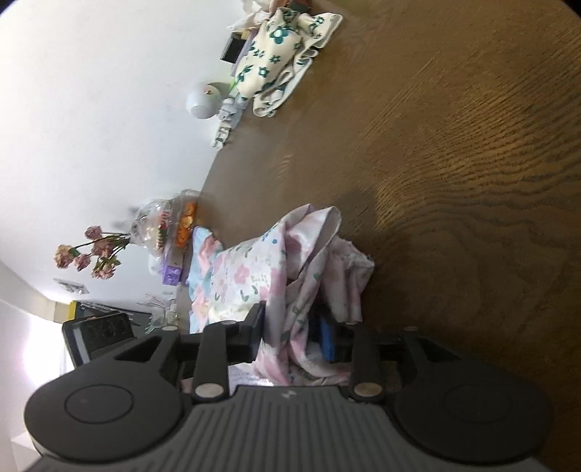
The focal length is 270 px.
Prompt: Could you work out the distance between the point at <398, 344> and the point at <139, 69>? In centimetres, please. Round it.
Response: 76

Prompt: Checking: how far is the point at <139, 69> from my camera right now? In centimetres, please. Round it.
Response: 50

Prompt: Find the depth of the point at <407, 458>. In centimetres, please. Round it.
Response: 3

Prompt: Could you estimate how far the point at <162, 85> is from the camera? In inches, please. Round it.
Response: 22

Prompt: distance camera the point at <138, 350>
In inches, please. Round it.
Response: 3

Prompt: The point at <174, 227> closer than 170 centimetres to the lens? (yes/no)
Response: Yes.

